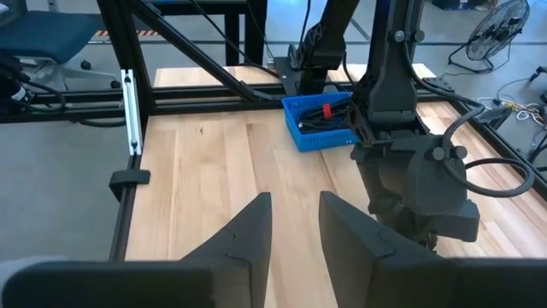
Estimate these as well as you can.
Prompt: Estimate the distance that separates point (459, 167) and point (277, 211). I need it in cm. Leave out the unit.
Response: 26.0

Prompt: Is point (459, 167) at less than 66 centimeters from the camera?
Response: Yes

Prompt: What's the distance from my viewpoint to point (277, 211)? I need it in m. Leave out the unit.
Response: 0.445

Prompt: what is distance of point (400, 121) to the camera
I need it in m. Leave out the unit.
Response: 0.322

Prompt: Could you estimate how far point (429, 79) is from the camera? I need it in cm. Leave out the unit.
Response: 72.6

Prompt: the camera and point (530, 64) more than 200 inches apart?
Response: No

